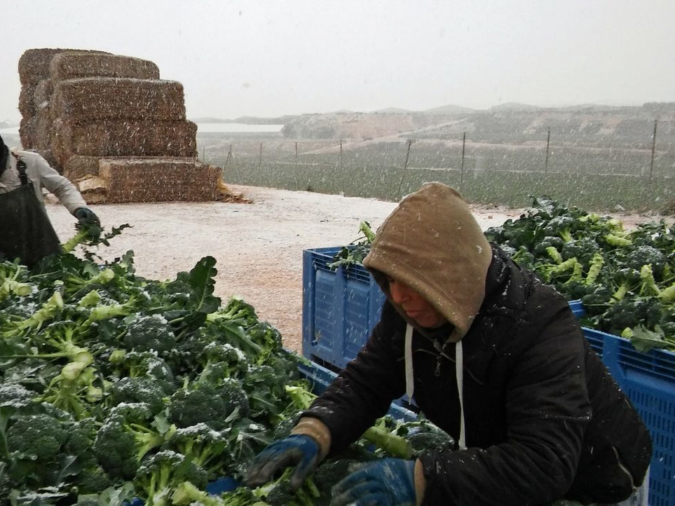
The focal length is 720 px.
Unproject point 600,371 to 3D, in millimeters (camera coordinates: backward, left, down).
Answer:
(-1866, -668, 301)

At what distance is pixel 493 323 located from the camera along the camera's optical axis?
67.1 inches

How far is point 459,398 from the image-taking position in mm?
1859

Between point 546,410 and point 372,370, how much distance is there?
0.55 meters

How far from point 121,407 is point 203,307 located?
0.86 meters

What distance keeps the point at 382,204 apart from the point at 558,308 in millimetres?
15249

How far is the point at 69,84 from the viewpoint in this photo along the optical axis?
53.8 feet

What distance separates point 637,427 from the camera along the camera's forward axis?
1.94 m

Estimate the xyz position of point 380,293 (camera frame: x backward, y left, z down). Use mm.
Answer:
(-4208, -248, 239)

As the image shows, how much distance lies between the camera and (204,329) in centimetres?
275

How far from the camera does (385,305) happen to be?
6.71 feet

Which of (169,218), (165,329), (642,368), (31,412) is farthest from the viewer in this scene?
(169,218)

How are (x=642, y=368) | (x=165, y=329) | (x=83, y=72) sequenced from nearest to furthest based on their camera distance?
(x=165, y=329) → (x=642, y=368) → (x=83, y=72)

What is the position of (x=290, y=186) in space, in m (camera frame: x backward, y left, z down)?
(-24.23, 1.60, -2.24)

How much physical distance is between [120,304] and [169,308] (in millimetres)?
246

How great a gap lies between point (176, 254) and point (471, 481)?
8334 mm

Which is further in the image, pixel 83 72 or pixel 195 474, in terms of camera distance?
pixel 83 72

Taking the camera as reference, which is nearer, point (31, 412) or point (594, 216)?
point (31, 412)

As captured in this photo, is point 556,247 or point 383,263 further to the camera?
point 556,247

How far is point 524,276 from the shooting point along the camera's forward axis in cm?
181

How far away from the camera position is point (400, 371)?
6.67ft

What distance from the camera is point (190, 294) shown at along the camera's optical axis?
2.95 m

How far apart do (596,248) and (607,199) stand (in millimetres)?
14982
